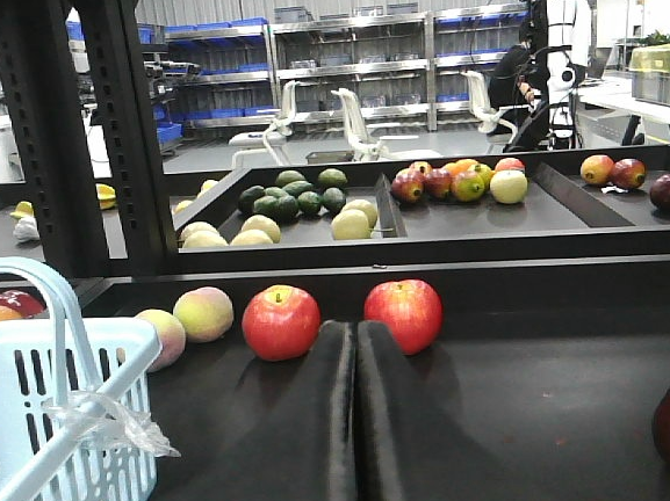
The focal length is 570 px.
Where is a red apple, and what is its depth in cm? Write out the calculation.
Pixel: (408, 305)
Edge pixels: (378, 285), (436, 336)
Span in pixels = sqrt((436 - 378)**2 + (336 - 285)**2) = 77 px
Physical span ~ 9.5 cm
Distance = focal length * physical span / span in pixels = 570 * 9.5 / 77 = 70.3 cm
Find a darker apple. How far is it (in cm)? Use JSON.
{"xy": [669, 191], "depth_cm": 116.0}
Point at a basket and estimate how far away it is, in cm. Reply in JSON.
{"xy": [44, 471], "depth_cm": 34.0}
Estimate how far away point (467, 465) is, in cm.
6.9
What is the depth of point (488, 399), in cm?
61.7
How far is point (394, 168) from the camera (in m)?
1.60
